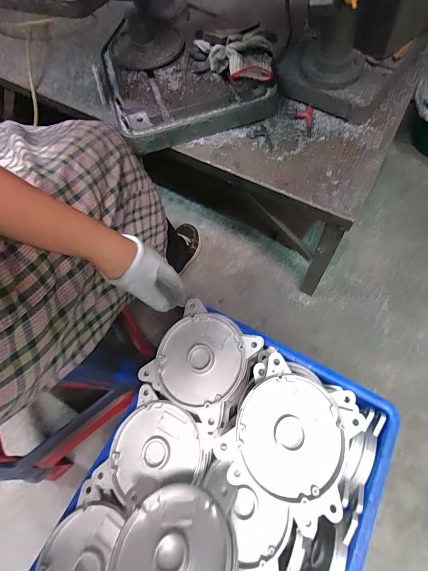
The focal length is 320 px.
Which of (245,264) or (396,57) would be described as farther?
(245,264)

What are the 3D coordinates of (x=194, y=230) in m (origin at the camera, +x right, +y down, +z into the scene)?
(-0.059, -0.196, 1.035)

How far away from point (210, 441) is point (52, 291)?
34.9cm

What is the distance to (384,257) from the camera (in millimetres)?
953

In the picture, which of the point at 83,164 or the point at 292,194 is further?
the point at 292,194

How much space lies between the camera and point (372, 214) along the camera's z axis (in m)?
0.997

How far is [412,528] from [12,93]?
4.676ft

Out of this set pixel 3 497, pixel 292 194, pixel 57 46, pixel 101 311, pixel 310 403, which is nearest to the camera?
pixel 310 403

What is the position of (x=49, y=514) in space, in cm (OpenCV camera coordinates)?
(-37.0, 50.4, 87.9)

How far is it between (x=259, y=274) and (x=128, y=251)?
2.138 ft

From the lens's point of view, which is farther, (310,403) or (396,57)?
(396,57)

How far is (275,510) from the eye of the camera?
54.9 cm

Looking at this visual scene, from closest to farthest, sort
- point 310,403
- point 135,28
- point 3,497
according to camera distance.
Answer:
1. point 310,403
2. point 135,28
3. point 3,497

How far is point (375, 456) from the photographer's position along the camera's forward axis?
54.7 centimetres

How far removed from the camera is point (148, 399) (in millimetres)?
595

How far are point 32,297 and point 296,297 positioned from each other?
0.739 metres

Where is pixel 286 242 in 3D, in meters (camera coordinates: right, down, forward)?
(0.240, -0.154, 1.009)

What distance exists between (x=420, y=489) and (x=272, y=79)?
3.174ft

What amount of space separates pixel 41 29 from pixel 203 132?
643 millimetres

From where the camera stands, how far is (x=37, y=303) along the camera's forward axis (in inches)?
14.64

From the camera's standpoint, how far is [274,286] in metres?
0.974

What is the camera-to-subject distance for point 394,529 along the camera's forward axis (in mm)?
770

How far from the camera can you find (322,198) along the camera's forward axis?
0.514 metres
